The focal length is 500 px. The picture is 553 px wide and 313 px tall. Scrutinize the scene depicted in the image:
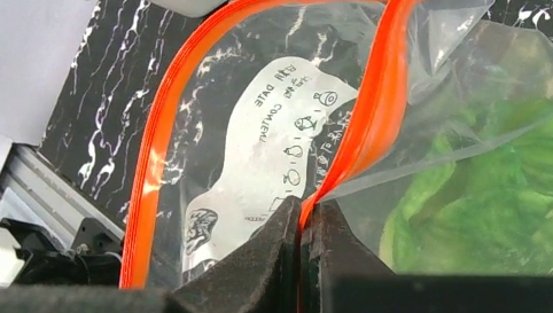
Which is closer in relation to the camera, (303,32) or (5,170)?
(303,32)

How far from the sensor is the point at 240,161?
7.90 inches

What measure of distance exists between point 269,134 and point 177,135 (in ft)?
0.143

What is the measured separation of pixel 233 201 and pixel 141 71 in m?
0.472

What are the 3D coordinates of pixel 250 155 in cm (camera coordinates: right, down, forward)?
(-0.9, -0.1, 19.8)

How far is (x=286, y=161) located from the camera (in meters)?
0.189

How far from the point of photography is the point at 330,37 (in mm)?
182

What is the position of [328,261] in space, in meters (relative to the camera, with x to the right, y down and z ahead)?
(0.009, 0.019, 0.088)

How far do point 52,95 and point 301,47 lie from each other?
0.641 meters

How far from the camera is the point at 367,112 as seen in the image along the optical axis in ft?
0.472

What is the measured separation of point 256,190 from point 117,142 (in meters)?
0.480

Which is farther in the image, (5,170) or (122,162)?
(5,170)

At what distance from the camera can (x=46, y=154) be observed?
0.725 meters

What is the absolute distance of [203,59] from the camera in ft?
0.682

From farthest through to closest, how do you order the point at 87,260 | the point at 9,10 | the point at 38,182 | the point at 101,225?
the point at 38,182 > the point at 9,10 > the point at 101,225 > the point at 87,260

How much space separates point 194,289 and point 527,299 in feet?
0.200

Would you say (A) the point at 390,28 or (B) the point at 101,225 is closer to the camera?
(A) the point at 390,28

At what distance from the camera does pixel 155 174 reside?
215 mm

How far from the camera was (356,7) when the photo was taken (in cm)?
17.3

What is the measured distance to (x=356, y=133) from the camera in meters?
0.143

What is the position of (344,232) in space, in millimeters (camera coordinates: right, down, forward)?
(16, 17, 113)

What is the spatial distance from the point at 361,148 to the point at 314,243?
4.3 centimetres

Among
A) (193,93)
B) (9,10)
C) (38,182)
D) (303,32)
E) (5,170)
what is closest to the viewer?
(303,32)
